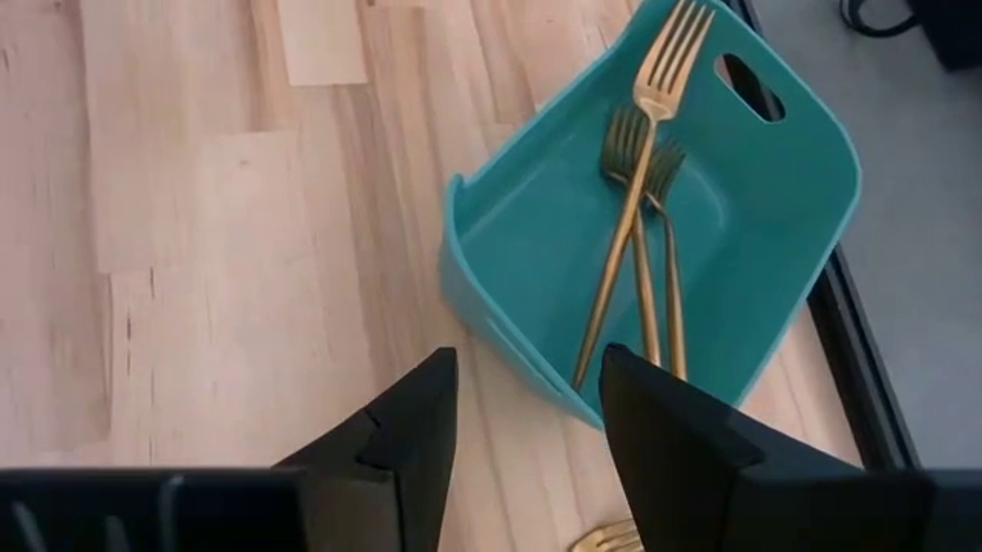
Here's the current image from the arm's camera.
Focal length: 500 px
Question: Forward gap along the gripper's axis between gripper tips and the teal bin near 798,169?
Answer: 17.6 cm

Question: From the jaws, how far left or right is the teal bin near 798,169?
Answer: Right by 15.8 cm

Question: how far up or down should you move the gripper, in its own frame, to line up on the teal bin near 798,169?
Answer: Up by 1.8 cm

